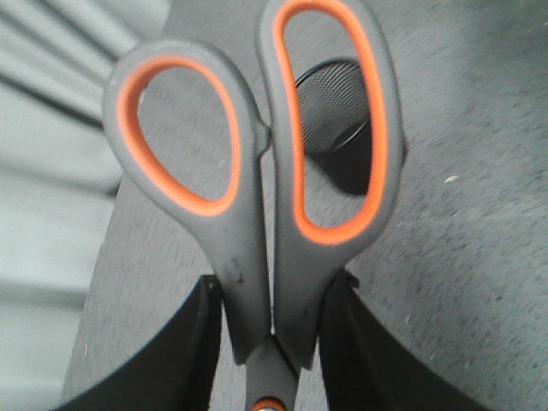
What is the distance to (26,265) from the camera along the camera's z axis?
0.494 m

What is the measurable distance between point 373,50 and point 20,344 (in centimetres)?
53.2

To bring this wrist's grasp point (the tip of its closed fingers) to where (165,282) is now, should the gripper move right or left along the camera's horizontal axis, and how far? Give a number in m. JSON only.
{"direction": "left", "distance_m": 0.126}

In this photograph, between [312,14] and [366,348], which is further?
[312,14]

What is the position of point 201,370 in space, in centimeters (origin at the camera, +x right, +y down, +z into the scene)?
(-1.4, 3.4, 7.9)

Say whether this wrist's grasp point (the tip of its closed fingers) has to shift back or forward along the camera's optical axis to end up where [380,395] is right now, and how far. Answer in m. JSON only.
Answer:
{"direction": "back", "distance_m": 0.052}

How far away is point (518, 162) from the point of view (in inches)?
13.34

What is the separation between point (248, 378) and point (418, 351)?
0.252 m

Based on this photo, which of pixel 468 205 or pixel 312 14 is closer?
pixel 468 205

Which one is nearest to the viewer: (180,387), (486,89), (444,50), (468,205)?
(180,387)

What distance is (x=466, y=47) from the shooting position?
0.406 m

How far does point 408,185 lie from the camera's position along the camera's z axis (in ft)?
1.248

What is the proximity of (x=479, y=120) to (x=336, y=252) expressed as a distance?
1.053 feet

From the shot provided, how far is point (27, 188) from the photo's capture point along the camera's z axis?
50.1 cm

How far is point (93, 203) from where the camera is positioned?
1.903 feet

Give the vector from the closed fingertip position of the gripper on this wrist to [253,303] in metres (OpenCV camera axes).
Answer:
(-0.005, -0.004, -0.008)

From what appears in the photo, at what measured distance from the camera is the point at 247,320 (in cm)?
10.9

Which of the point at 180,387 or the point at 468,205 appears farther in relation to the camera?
the point at 468,205

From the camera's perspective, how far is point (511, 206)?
12.94 inches

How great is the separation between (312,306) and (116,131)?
0.065 meters

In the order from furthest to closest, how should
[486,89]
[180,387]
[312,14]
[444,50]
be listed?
[312,14] > [444,50] > [486,89] > [180,387]

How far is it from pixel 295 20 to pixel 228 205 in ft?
1.655

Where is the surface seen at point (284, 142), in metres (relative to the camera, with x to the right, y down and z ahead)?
(0.002, -0.011, 0.101)

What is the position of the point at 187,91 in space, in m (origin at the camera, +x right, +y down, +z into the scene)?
(-0.127, -0.142, 0.619)

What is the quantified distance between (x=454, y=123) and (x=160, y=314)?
36.4 centimetres

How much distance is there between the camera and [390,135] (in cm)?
9.9

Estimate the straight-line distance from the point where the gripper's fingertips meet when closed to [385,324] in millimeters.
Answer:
257
